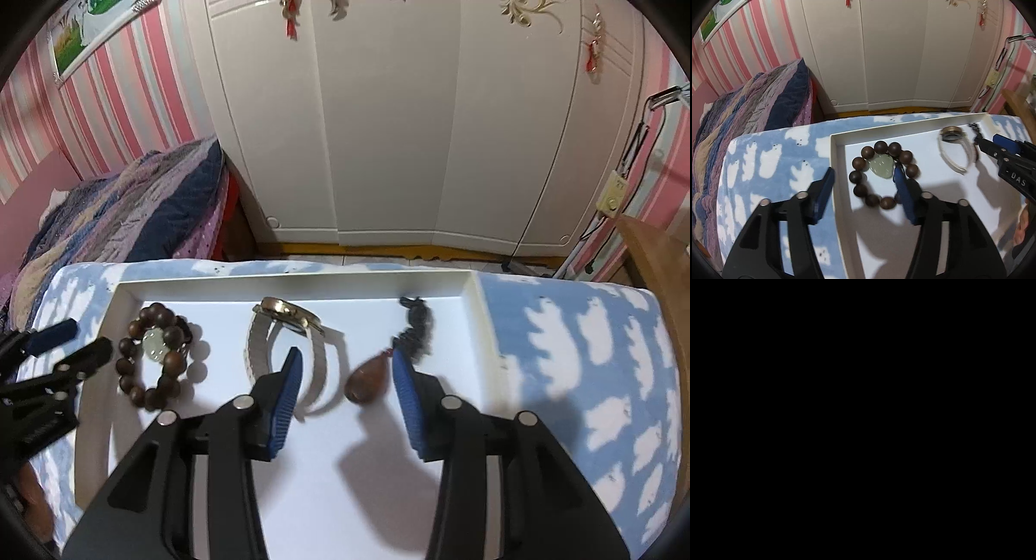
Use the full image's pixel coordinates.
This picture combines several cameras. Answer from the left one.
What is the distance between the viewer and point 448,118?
648 millimetres

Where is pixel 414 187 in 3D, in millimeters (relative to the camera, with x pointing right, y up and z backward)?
(246, 339, -878)

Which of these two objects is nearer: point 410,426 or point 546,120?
point 410,426

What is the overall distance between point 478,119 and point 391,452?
86.4cm

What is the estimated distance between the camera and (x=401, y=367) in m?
0.106

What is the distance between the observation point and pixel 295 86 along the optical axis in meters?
0.616

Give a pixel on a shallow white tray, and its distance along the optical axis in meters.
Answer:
(482, 310), 0.162 meters

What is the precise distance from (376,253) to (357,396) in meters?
1.034

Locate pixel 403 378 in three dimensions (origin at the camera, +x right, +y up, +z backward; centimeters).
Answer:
(2.3, -3.8, -10.0)

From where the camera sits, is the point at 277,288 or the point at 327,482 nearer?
the point at 327,482

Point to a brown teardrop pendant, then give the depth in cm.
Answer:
[366, 379], 16.3 cm

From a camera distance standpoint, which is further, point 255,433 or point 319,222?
point 319,222

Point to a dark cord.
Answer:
(416, 329)

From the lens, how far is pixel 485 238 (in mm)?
1008

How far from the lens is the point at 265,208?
1021 millimetres

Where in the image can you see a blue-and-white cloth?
(595, 344)

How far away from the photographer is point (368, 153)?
79.3 cm

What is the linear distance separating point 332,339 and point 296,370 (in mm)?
84

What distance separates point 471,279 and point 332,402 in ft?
0.431

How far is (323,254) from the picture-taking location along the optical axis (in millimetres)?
1193

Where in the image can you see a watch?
(285, 340)

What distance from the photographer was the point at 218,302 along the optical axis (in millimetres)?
213
